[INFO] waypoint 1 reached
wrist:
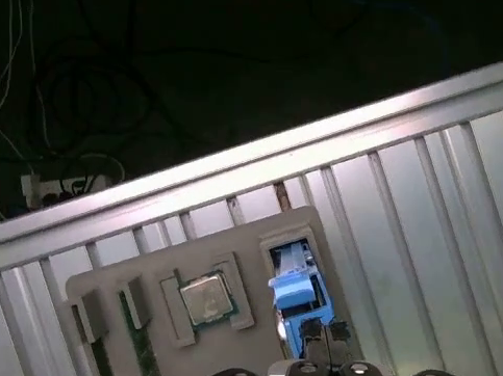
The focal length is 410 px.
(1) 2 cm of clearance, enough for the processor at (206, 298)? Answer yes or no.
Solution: No
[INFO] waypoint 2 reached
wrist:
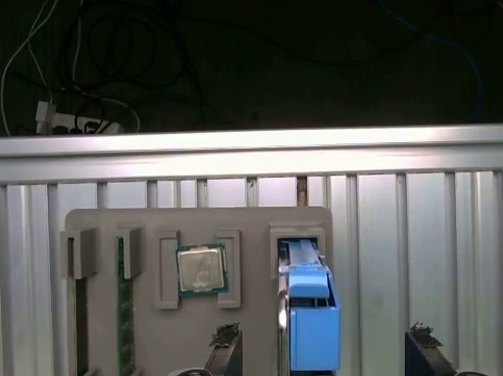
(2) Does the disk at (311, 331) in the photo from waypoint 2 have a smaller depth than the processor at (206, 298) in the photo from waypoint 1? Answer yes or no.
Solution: Yes
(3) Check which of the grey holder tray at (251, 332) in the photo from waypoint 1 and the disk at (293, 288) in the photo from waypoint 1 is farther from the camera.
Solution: The grey holder tray
